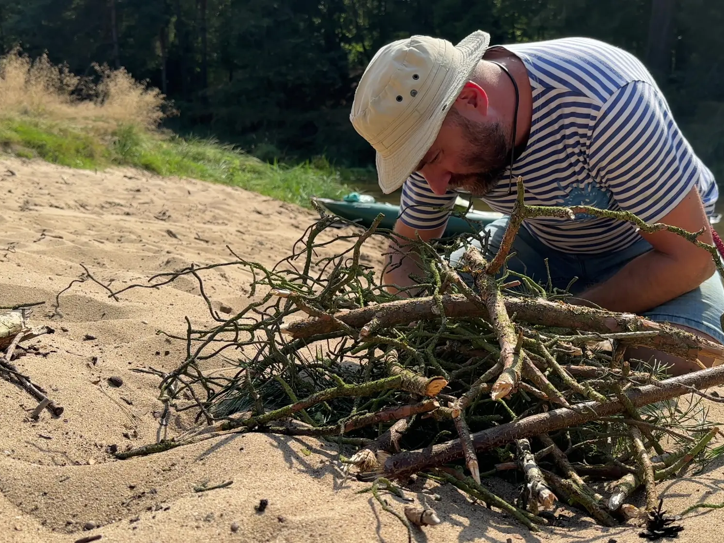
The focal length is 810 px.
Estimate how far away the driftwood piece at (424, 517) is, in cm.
138.4
